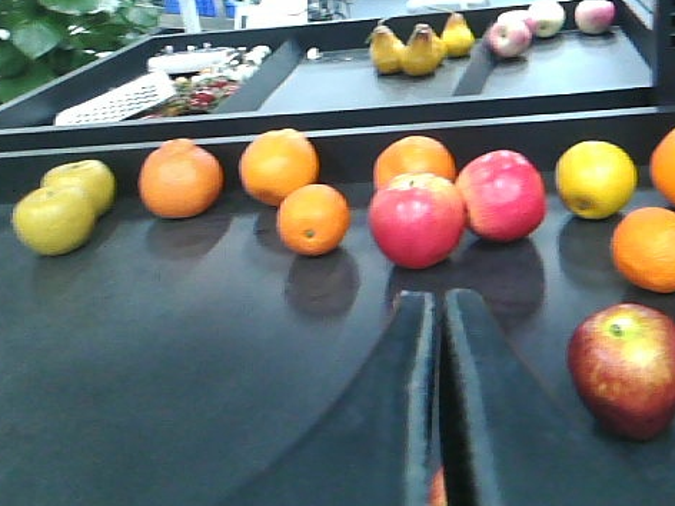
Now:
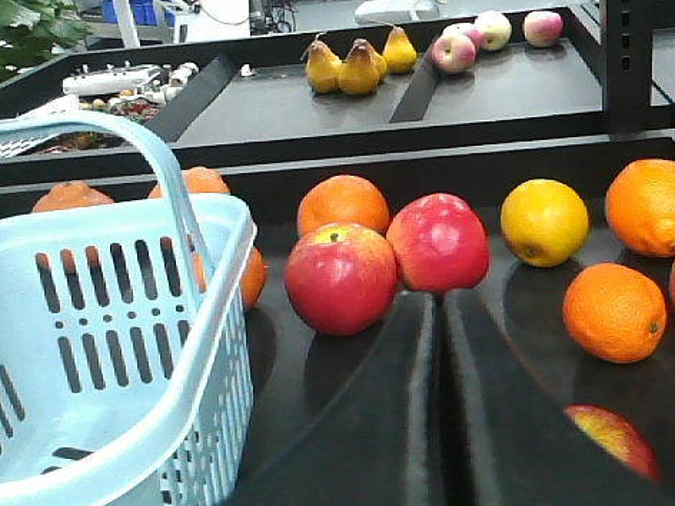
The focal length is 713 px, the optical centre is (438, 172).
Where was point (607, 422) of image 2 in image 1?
[648, 314]
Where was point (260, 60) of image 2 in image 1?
[326, 44]
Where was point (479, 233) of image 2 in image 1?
[538, 184]
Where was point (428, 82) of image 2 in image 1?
[484, 64]
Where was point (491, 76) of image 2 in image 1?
[544, 59]
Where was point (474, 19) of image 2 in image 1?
[527, 7]
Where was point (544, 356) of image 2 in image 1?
[593, 287]
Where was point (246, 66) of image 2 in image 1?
[313, 49]
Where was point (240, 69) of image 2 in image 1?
[307, 52]
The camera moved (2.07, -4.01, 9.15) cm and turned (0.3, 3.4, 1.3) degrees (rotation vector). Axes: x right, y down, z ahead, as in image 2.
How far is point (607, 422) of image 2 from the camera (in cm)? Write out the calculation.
Same point in image 1: (648, 314)
Lens distortion: small
With the camera's turn undone = (648, 314) rotated by (-0.3, -3.4, -1.3) degrees = (606, 311)
Disparity in y = 311 − 422 = -111 px
Pixels from centre = 311 − 172 = 139 px
Depth = (focal length × move down − pixels from centre × move ahead) / disparity = (713 × (-4.01) − 139 × 9.15) / (-111) = (-2859.13 − 1271.85) / (-111) = -4130.98 / (-111) = 37.2 cm
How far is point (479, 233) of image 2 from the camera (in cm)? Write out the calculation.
Same point in image 1: (538, 184)
Lens distortion: small
With the camera's turn undone = (538, 184) rotated by (-0.3, -3.4, -1.3) degrees = (495, 186)
Disparity in y = 186 − 233 = -47 px
Pixels from centre = 186 − 172 = 14 px
Depth = (focal length × move down − pixels from centre × move ahead) / disparity = (713 × (-4.01) − 14 × 9.15) / (-47) = (-2859.13 − 128.1) / (-47) = -2987.23 / (-47) = 63.6 cm
